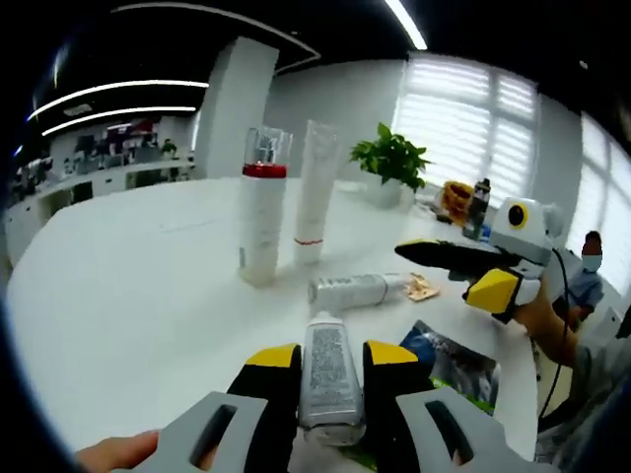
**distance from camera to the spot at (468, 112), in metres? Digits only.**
1.500

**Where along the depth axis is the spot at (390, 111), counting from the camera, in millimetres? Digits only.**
2008

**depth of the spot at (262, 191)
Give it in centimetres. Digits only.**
18.1

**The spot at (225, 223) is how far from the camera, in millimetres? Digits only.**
376

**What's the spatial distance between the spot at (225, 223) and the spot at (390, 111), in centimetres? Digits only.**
247.3

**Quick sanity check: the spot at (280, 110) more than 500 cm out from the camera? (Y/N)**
N.

